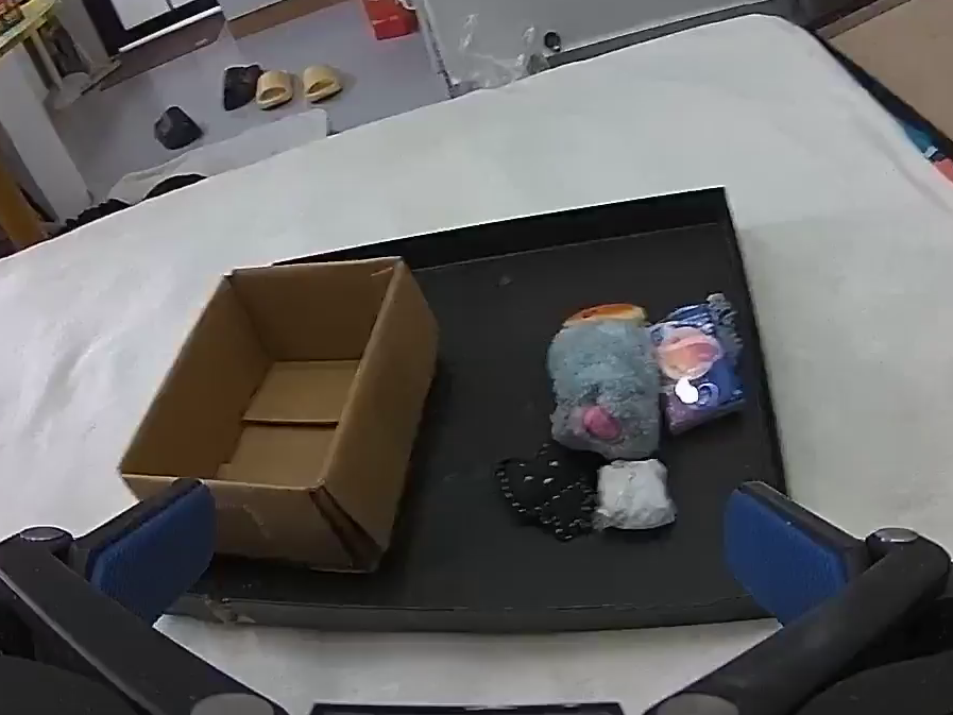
Would recording the width of the grey plush toy in place of the width of the cardboard box at (x=288, y=402) underestimate or overestimate the true width of the cardboard box at (x=288, y=402)? underestimate
Is the cardboard box at (x=288, y=402) less or more of a hazard to an arm working on the left side of the view than to one on the right? more
Splitting the image down the middle, would the right piece hold less or more of the cardboard box at (x=288, y=402) than the left piece? less
Photographed from the same distance, which would take up fewer pixels in the image, the cardboard box at (x=288, y=402) or the grey plush toy? the grey plush toy
